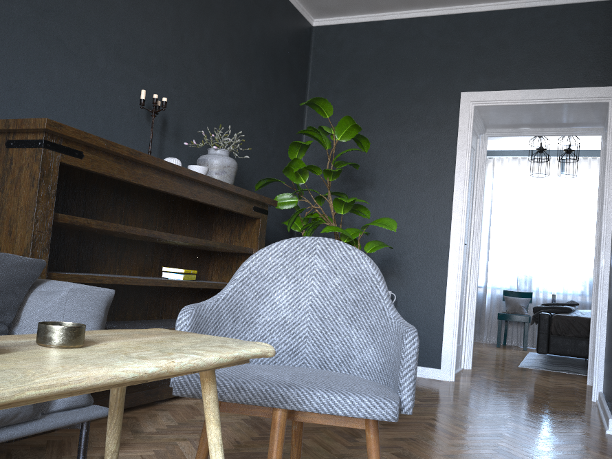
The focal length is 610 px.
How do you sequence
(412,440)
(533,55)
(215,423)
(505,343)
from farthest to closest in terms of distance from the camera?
(505,343) > (533,55) > (412,440) > (215,423)

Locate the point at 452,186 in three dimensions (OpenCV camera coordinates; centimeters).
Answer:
(117, -34, 486)

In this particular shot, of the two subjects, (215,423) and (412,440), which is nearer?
(215,423)

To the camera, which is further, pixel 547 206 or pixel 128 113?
pixel 547 206

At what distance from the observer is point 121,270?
3.24 meters

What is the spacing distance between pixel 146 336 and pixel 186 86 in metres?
2.97

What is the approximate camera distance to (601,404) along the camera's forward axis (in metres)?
3.90

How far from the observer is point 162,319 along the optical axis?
11.8 feet

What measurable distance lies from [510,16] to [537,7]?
202 millimetres

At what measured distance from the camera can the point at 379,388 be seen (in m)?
1.54

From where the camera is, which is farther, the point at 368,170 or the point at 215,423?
the point at 368,170

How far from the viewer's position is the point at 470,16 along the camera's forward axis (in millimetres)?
4962

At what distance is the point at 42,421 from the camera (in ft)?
5.48

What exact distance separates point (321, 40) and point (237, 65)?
4.57 feet

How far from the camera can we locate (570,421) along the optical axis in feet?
11.4

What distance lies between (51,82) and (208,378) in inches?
89.4

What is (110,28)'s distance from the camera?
3.16 m

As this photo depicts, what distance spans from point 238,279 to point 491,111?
3.93 m

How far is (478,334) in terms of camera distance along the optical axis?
29.7ft

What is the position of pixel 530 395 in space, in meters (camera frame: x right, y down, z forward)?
(1.60, 1.18, 4.31)

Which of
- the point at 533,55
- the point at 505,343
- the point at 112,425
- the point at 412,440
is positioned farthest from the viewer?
the point at 505,343

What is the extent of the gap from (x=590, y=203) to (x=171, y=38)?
22.8ft

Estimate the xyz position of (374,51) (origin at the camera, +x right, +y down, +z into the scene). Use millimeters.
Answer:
(586, -1519, 5253)
